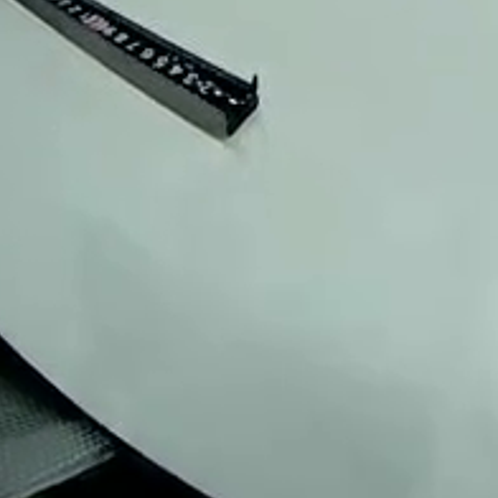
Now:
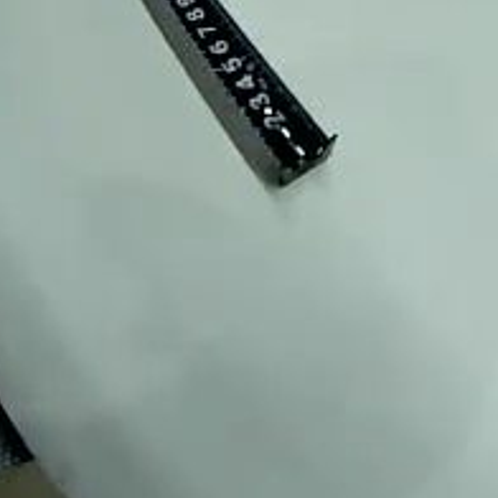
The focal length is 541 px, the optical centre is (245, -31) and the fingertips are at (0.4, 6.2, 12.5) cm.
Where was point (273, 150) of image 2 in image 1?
[217, 107]
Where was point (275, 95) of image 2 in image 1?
[201, 70]
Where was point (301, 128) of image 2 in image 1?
[228, 85]
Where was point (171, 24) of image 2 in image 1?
[105, 50]
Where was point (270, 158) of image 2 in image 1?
[216, 114]
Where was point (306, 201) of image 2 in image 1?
[251, 143]
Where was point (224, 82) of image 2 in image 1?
[163, 75]
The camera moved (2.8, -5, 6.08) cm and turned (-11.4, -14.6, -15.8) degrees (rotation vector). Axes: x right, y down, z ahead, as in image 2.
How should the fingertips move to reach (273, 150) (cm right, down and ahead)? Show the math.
Match in image 1: (217, 107)
Lens distortion: small
With the camera's turn undone = (217, 107) rotated by (11.4, 14.6, 15.8) degrees = (332, 5)
Parallax in y = 5 - 150 = -145 px
Pixels from centre = 5 - (-31) = 36 px
Depth = (focal length * move down - pixels from centre * move ahead) / parallax = (541 * (-5) - 36 * 6.08) / (-145) = (-2705 - 218.88) / (-145) = -2923.88 / (-145) = 20.2 cm
Right of the camera: about 1.1 cm
Down from the camera: about 7.0 cm
From the fingertips = (right, down, depth) - fingertips = (1.1, 7.0, 20.2) - (0.4, 6.2, 12.5) = (0.7, 0.8, 7.7) cm
Between the fingers? no
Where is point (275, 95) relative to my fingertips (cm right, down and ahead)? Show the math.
Match in image 1: (201, 70)
Lens distortion: small
With the camera's turn undone = (201, 70) rotated by (11.4, 14.6, 15.8) degrees = (327, -34)
Parallax in y = -34 - 95 = -129 px
Pixels from centre = -34 - (-31) = -3 px
Depth = (focal length * move down - pixels from centre * move ahead) / parallax = (541 * (-5) - (-3) * 6.08) / (-129) = (-2705 - (-18.24)) / (-129) = -2686.76 / (-129) = 20.8 cm
Right of the camera = (x - centre x) * depth / focal length = (275 - 245) * 20.8 / 541 = 1.2 cm
Down from the camera = (y - centre y) * depth / focal length = (95 - (-31)) * 20.8 / 541 = 4.8 cm
From the fingertips = (right, down, depth) - fingertips = (1.2, 4.8, 20.8) - (0.4, 6.2, 12.5) = (0.8, -1.4, 8.3) cm
Between the fingers? no
